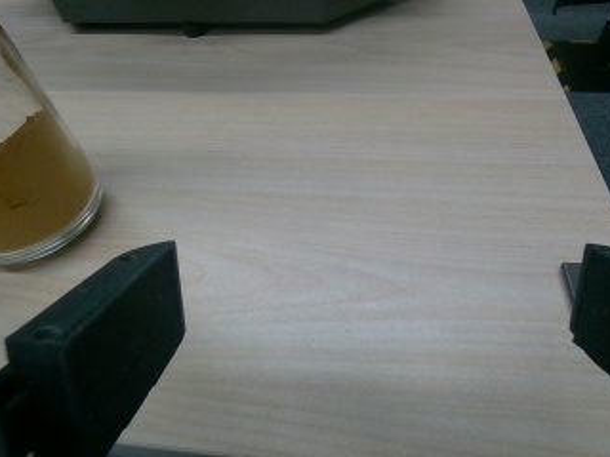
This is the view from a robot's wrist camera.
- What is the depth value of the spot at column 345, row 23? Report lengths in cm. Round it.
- Approximately 28 cm.
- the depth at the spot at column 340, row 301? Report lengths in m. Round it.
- Approximately 0.14 m.
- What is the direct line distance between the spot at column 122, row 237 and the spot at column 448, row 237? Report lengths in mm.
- Approximately 124 mm.
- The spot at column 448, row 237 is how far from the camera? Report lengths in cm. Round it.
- Approximately 15 cm.
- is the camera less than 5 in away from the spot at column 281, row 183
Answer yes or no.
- No.
